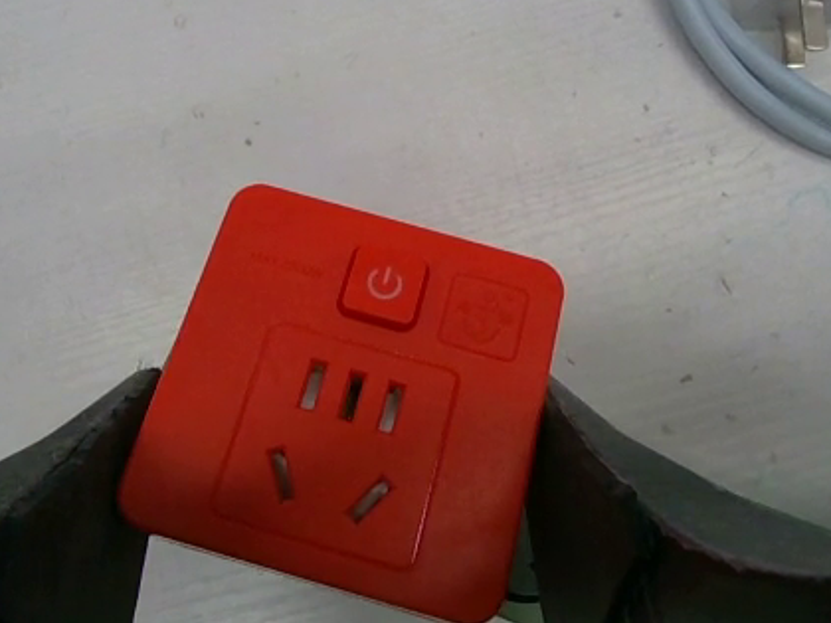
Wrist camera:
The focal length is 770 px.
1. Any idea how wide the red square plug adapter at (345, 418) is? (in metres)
About 0.057 m
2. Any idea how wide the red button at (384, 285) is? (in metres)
About 0.011 m
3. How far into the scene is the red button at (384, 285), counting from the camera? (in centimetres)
About 12.0 cm
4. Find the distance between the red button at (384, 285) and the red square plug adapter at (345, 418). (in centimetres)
About 2.1 cm
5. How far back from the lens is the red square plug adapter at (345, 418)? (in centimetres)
About 11.7 cm
